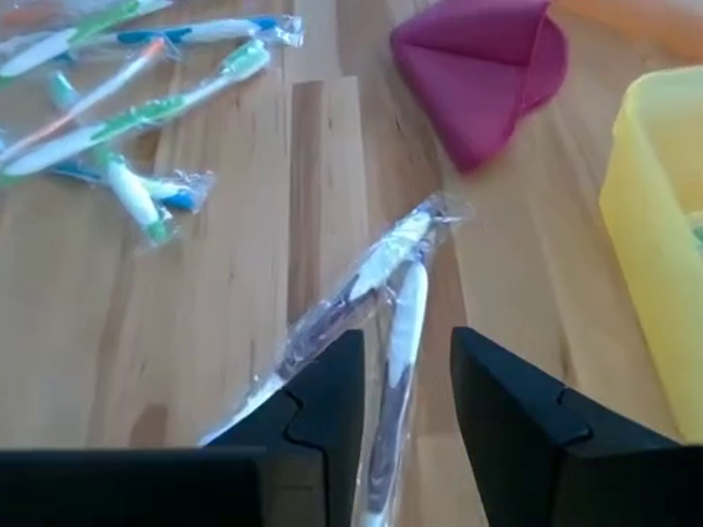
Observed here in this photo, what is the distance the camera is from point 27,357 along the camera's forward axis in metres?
0.25

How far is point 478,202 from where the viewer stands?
0.25 metres

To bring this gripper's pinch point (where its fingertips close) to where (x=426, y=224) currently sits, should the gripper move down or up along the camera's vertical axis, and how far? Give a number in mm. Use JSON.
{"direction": "up", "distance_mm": 39}

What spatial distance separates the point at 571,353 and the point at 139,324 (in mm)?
212

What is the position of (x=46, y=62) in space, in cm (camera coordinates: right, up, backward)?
(-22.6, 14.9, -35.6)

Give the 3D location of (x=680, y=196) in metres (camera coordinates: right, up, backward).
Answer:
(0.167, 0.034, -0.232)

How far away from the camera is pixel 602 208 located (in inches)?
9.30

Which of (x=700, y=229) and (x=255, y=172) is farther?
(x=255, y=172)

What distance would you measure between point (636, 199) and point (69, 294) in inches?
11.25

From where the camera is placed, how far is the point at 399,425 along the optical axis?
0.20 meters

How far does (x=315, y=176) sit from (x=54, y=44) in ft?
0.79

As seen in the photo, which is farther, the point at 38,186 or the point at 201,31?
the point at 201,31

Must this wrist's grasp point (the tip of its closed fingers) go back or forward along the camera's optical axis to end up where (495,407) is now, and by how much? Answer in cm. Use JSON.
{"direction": "back", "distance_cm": 3.3}

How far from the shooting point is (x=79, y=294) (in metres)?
0.26

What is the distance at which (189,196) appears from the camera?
0.916 ft

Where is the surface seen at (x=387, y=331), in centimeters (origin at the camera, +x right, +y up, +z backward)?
(1.8, -3.3, -22.7)

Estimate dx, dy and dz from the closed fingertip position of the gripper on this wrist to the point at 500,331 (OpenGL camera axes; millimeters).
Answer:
(55, -13, -110)

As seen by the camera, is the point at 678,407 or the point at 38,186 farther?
the point at 38,186

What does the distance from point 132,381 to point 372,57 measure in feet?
0.81

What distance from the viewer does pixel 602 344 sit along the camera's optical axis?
8.21 inches

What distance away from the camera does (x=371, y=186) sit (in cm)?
26.8

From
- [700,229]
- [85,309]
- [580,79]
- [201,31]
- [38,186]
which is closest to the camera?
[700,229]

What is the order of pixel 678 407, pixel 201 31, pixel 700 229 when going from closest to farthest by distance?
pixel 678 407 → pixel 700 229 → pixel 201 31

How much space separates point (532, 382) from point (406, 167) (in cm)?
21.0

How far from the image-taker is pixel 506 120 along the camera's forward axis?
26.4cm

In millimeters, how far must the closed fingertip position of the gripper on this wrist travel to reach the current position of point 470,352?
22

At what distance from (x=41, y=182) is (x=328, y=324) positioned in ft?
0.71
